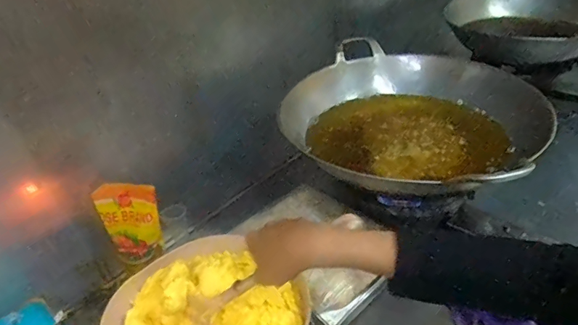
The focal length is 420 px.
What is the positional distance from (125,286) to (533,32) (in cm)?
124.1

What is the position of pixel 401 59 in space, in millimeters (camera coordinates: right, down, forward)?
(294, -268, 1089)

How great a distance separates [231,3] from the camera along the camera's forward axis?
895 millimetres

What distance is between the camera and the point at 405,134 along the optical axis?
932 mm

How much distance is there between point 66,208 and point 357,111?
70.0 centimetres

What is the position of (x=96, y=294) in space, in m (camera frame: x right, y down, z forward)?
(-0.424, 0.291, 0.922)

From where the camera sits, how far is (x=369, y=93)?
3.646 feet

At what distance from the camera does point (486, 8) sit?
156.6cm

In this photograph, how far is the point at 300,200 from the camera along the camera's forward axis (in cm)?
92.7

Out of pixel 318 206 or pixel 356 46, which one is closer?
pixel 318 206

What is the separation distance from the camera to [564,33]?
3.648 feet

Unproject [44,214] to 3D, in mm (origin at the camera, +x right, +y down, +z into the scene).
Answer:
(-493, 105, 843)

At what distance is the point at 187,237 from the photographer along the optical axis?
99.9 centimetres

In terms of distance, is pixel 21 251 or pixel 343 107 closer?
pixel 21 251

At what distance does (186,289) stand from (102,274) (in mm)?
433

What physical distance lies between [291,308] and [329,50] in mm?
740

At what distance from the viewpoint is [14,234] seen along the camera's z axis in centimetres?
79.9

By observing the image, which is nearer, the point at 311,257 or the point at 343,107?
the point at 311,257

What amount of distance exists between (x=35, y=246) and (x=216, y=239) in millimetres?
422

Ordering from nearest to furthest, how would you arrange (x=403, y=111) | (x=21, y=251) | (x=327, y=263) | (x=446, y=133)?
(x=327, y=263), (x=21, y=251), (x=446, y=133), (x=403, y=111)

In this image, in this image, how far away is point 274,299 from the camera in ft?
1.994

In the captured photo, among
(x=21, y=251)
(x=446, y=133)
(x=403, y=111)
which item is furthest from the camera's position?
(x=403, y=111)

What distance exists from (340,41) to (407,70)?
0.631 ft
